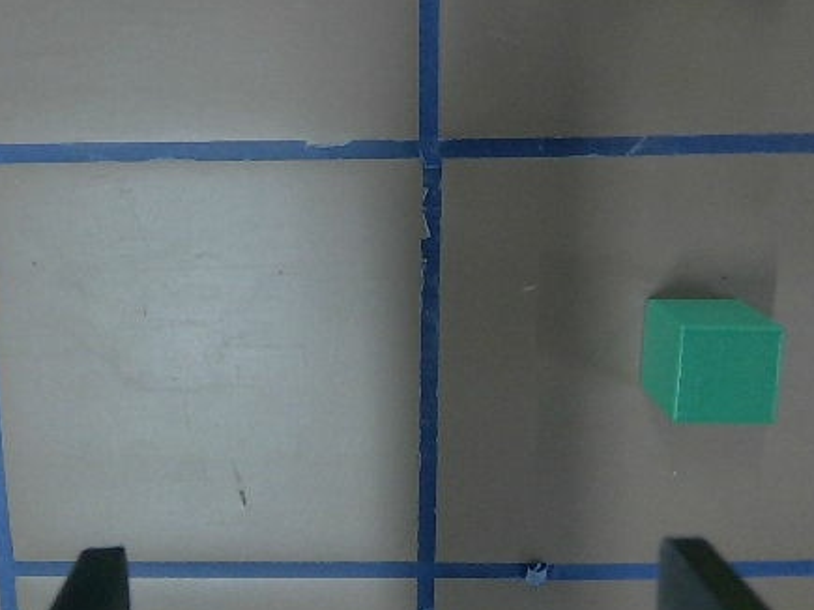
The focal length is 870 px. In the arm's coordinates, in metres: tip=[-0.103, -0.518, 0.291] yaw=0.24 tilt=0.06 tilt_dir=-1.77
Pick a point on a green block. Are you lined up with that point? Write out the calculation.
Green block: at (712, 350)
Where the gripper would land: (361, 264)
Offset right in the image ≈ 0.162 m
Offset up in the image ≈ -0.035 m
Image right, in the arm's axes = (cos(yaw), sin(yaw)) = (cos(0.24), sin(0.24)) = (0.971, 0.238)
Image up, in the arm's axes = (-sin(yaw), cos(yaw)) = (-0.238, 0.971)
Move = offset right · image right + offset up · image up = 0.162 · (0.971, 0.238) + (-0.035) · (-0.238, 0.971) = (0.166, 0.005) m
New position = tip + move = (-0.103, -0.518) + (0.166, 0.005) = (0.063, -0.513) m
Distance to move = √(0.166² + 0.005²) = 0.166 m
Lined up (within 0.02 m)? 0.166 ≥ 0.02, so no
